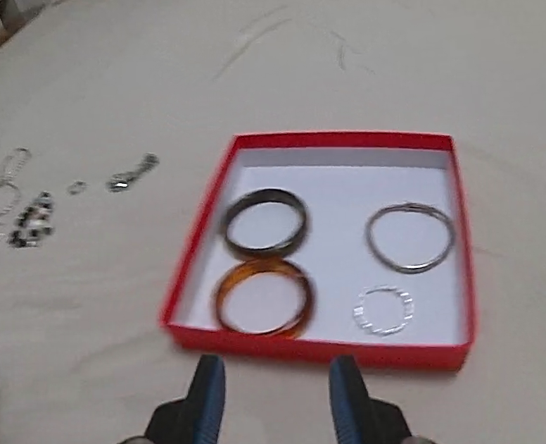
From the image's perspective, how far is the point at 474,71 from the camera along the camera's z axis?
0.511 meters

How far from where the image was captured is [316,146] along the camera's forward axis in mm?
396

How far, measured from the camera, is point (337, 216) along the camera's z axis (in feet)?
1.184

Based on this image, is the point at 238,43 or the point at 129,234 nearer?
the point at 129,234

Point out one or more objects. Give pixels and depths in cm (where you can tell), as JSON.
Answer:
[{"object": "dark bangle", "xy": [266, 230]}, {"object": "red box", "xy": [319, 345], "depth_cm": 25.8}, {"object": "amber bangle", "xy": [262, 299]}, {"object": "thin silver bangle", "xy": [411, 236]}, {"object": "small silver chain bracelet", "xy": [382, 312]}]

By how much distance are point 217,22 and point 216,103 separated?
0.324m

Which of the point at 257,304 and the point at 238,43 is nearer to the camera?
the point at 257,304

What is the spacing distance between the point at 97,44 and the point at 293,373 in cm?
83.8

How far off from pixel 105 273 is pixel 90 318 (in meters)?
0.048

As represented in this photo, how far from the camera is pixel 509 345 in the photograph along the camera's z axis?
25.9 centimetres

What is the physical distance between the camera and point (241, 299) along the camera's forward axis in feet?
1.055

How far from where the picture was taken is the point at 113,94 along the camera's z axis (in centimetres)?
62.1

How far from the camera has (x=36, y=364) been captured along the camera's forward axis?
0.314 metres

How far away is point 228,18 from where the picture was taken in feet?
2.521

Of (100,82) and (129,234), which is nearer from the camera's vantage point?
(129,234)

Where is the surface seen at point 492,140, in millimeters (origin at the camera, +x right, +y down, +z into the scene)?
(230, -89, 409)

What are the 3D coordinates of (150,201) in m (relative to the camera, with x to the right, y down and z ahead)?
(-0.123, -0.021, 0.426)

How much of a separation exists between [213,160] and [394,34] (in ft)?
1.227
